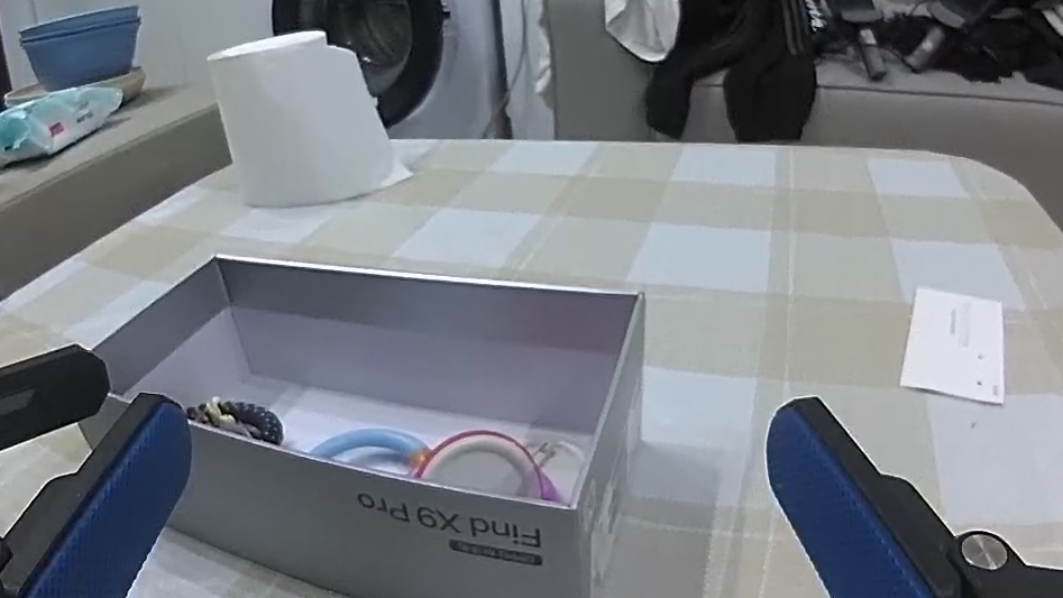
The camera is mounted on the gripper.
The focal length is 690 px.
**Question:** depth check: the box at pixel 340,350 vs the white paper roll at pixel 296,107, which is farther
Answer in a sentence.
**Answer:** Comparing the white paper roll at pixel 296,107 and the box at pixel 340,350, the more distant object is the white paper roll.

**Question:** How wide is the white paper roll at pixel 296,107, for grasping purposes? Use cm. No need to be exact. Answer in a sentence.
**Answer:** The real width of the white paper roll at pixel 296,107 is roughly 12 centimeters.

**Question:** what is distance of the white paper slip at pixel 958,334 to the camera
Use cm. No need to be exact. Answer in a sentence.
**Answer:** The camera depth at the white paper slip at pixel 958,334 is 26 centimeters.

